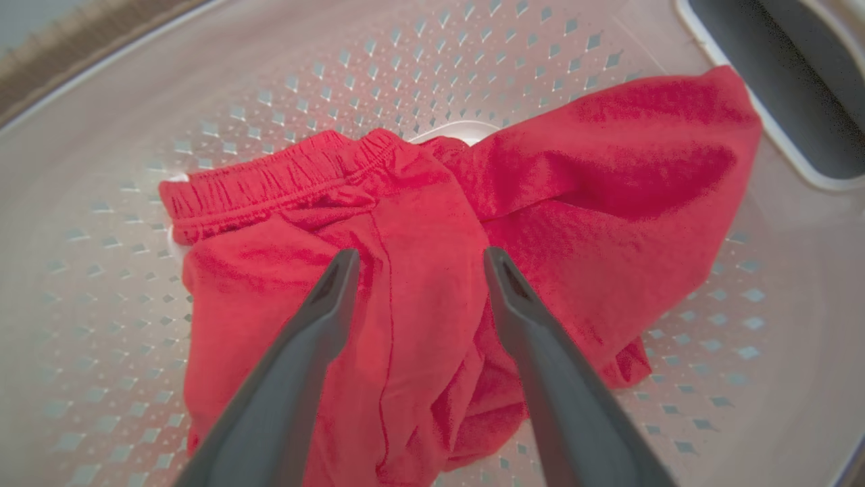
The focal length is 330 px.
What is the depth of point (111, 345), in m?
0.135
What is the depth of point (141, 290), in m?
0.150
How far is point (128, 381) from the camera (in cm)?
13.9
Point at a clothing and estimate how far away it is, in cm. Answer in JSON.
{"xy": [540, 195], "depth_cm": 16.1}
